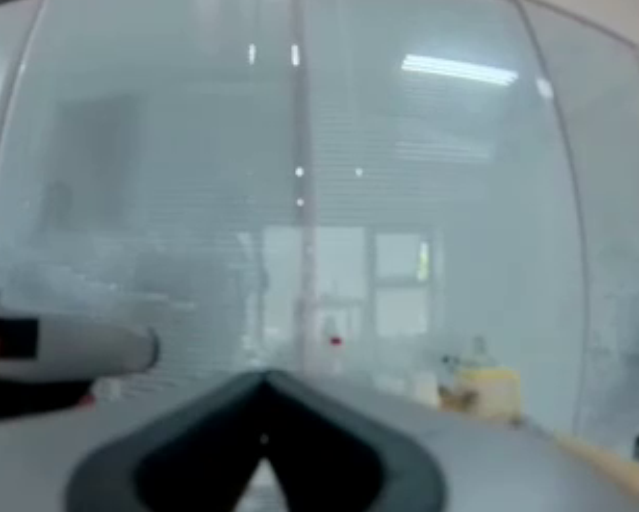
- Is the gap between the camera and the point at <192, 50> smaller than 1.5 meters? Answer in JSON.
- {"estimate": true}
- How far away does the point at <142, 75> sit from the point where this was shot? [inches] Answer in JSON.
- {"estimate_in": 32.7}
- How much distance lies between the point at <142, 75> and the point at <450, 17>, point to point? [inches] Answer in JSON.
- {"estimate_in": 49.1}
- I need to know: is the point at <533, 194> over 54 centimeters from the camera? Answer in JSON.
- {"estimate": true}
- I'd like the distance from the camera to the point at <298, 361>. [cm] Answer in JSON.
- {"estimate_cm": 85.6}
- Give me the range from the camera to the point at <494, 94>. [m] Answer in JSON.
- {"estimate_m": 1.071}
